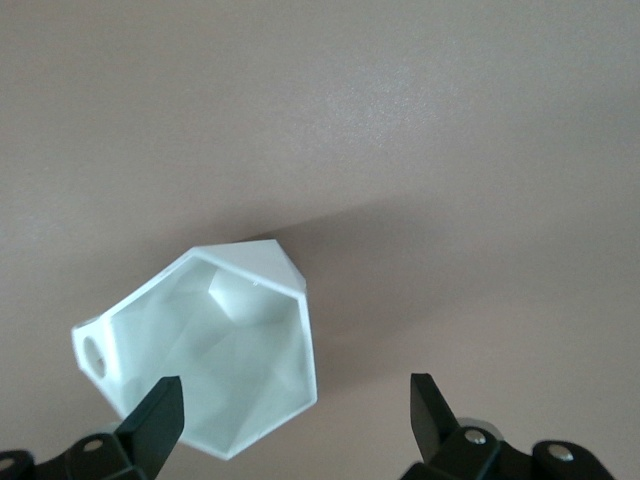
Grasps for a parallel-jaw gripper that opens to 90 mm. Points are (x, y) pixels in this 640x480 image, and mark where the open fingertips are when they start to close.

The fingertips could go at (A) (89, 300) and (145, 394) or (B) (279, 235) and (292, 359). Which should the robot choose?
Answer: A

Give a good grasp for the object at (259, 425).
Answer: [[117, 259], [139, 412]]

